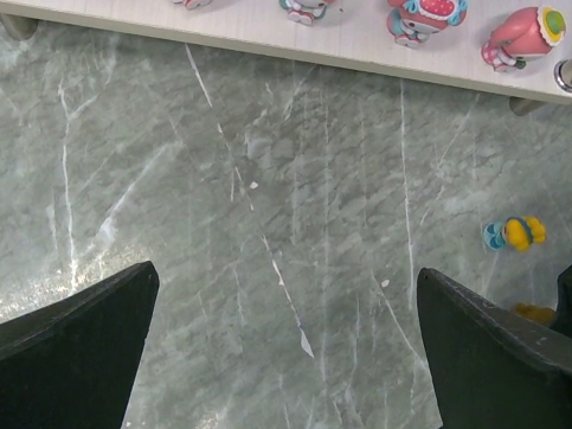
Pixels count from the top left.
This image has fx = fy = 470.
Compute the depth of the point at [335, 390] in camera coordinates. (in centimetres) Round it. 38 cm
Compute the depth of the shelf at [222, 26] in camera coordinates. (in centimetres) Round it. 34 cm
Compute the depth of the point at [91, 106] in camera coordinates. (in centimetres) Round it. 38 cm
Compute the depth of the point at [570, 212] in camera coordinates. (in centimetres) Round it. 46 cm
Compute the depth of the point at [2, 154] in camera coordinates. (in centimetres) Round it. 36 cm
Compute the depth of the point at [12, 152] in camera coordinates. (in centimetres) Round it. 36 cm
